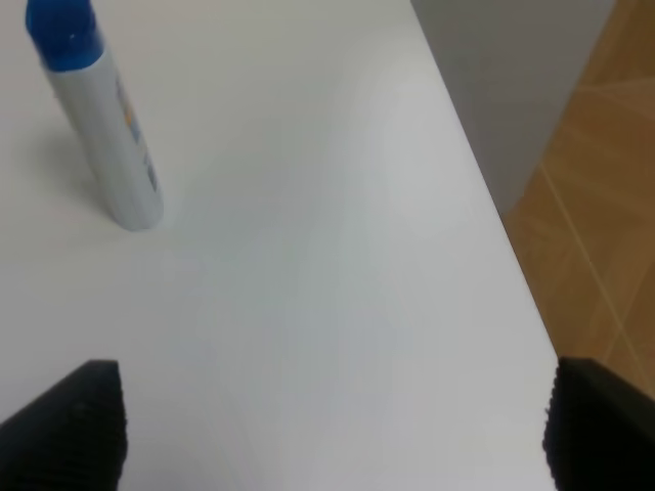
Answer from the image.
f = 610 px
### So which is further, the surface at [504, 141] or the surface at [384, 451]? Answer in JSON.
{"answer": "surface at [504, 141]"}

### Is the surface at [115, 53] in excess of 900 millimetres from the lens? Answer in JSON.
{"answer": false}

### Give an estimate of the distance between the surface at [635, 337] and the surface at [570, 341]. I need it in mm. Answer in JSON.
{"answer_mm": 147}

